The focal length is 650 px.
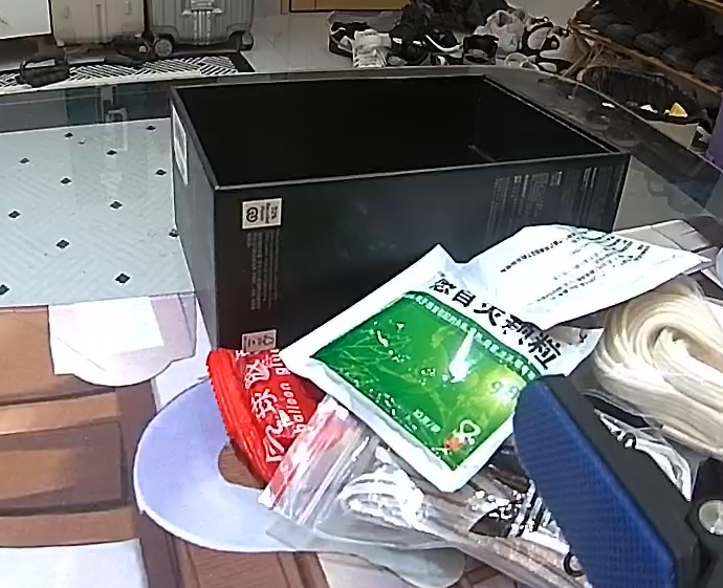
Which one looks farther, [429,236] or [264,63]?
[264,63]

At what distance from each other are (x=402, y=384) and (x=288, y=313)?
0.193ft

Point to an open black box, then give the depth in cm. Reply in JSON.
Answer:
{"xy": [397, 187], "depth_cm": 21.2}

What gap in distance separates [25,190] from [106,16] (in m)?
1.653

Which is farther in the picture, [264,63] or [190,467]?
[264,63]

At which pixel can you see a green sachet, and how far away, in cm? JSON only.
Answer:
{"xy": [423, 371], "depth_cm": 18.4}

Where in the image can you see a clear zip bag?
(397, 507)

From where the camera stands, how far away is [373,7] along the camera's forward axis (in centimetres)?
246.7

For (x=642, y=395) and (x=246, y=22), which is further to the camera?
(x=246, y=22)

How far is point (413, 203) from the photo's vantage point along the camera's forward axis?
0.219 m

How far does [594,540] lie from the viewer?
85mm

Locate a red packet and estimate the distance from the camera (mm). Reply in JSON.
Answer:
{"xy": [261, 408], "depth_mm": 189}

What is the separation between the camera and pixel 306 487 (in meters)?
0.173

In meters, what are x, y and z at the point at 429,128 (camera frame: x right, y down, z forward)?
(0.038, -0.088, 0.337)

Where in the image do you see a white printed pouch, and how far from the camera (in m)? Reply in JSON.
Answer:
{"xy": [585, 266], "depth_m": 0.218}

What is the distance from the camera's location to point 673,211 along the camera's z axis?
1.305 feet

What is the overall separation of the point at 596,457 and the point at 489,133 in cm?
27.5

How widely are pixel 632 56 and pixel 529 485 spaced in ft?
6.081

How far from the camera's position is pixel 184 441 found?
0.667 ft

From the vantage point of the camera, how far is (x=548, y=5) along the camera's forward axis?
7.236ft

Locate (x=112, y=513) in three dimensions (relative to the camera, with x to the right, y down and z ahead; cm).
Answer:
(-7.1, 6.8, 17.6)

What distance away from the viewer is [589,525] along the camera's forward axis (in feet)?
0.284
